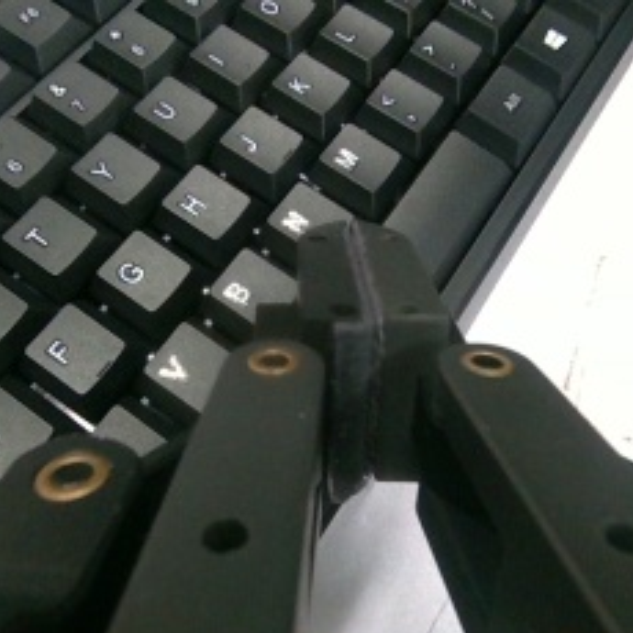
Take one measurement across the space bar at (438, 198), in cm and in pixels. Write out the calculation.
Physical span: about 1.6 cm
Edges: (416, 182), (476, 226)
Span in the image = sqrt((476 - 416)^2 + (226 - 182)^2) = 74 px
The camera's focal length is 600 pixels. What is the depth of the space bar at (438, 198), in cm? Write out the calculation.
Depth = focal length * physical span / span in the image = 600 * 1.6 / 74 = 13.0 cm
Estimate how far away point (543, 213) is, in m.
0.147
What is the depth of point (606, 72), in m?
0.146
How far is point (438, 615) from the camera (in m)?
0.113
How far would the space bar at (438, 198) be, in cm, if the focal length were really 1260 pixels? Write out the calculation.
Depth = focal length * physical span / span in the image = 1260 * 1.6 / 74 = 27.2 cm
